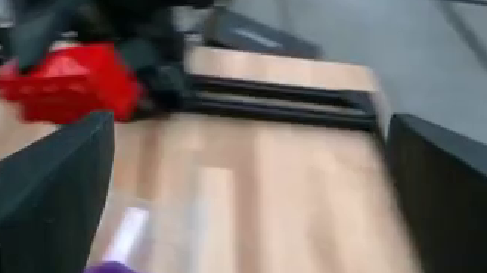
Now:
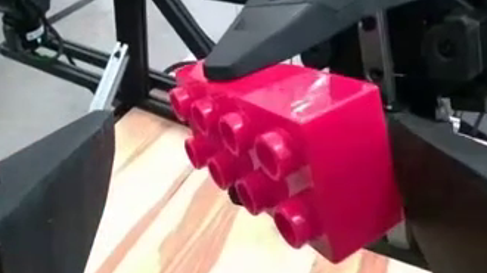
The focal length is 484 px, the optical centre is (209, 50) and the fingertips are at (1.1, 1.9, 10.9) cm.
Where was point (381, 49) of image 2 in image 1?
[96, 12]
